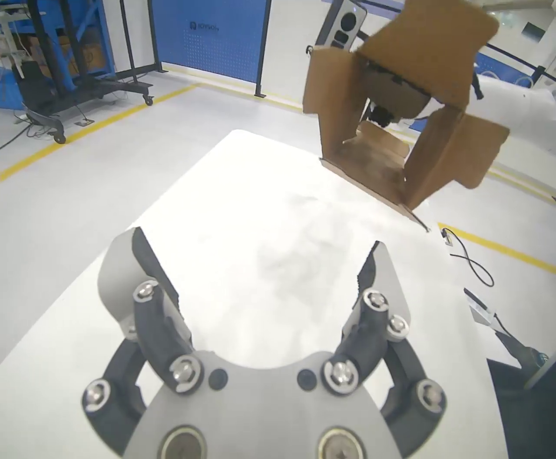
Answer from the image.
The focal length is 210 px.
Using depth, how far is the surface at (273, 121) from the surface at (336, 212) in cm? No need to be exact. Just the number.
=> 216
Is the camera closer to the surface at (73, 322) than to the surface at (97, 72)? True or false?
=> True.
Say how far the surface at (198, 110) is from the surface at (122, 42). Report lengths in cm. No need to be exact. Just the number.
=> 133
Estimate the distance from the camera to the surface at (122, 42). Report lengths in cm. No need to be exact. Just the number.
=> 221
